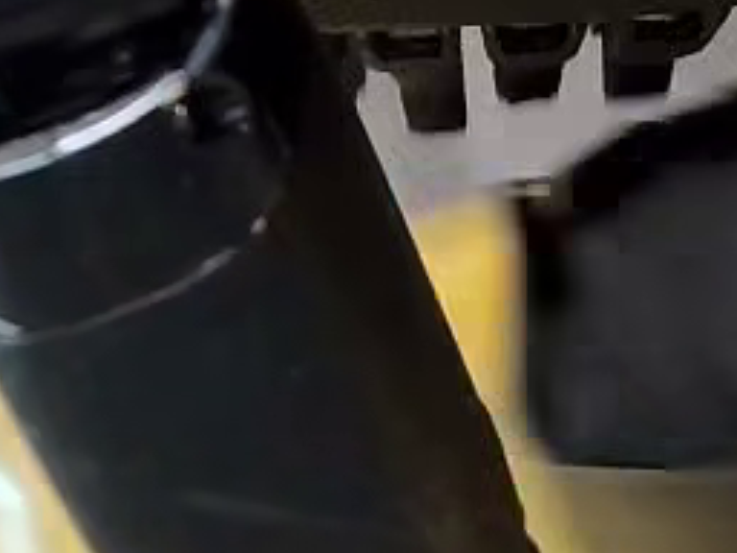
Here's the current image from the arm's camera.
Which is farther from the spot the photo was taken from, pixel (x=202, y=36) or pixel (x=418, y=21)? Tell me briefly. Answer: Pixel (x=418, y=21), by depth.
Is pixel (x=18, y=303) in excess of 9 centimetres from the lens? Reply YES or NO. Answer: NO
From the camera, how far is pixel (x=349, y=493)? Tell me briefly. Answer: 6.4 centimetres from the camera.
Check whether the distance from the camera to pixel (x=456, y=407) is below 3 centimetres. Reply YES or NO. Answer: NO
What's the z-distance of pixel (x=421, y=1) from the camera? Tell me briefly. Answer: 7.3 centimetres, roughly.
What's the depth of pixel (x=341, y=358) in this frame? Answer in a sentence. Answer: The camera is 6.1 centimetres from pixel (x=341, y=358).
